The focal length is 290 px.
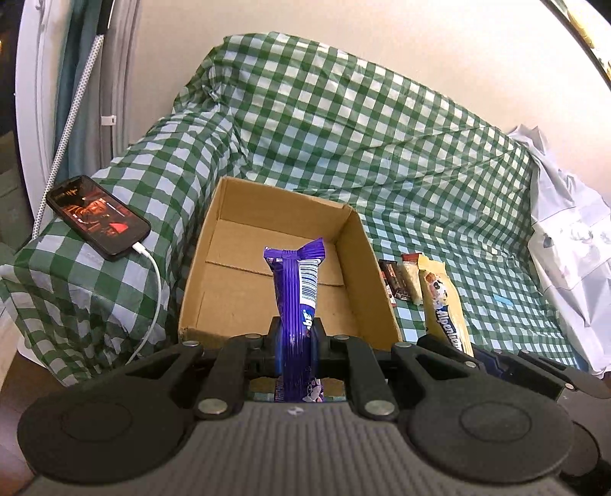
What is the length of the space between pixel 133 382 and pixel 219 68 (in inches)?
32.80

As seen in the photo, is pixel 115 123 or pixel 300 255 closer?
pixel 300 255

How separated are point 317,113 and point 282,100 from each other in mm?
105

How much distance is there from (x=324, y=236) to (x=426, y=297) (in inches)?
17.52

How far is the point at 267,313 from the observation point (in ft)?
1.45

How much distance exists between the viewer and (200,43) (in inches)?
28.27

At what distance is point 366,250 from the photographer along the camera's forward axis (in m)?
0.50

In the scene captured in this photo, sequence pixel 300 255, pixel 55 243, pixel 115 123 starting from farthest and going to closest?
pixel 115 123, pixel 55 243, pixel 300 255

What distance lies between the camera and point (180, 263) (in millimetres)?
428

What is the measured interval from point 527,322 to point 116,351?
104.8 centimetres

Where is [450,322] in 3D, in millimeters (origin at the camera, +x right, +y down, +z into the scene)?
(101, 45, 164)

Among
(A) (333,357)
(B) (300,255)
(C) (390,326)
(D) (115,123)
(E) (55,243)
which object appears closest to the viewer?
(A) (333,357)

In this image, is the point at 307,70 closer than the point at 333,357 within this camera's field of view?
No

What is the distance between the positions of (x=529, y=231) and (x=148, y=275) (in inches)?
53.21

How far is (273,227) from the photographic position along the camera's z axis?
0.60 metres

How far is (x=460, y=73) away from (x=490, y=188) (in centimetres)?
44.2

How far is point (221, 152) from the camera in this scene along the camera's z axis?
626 mm

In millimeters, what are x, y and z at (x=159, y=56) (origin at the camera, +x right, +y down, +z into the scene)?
(-490, -701, 732)

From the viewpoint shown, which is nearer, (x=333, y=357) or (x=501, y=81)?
(x=333, y=357)

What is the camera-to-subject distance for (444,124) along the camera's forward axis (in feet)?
2.46

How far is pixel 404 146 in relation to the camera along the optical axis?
778mm

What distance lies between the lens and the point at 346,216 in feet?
1.91

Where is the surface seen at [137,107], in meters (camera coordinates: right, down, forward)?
(-0.608, -0.560, 0.848)
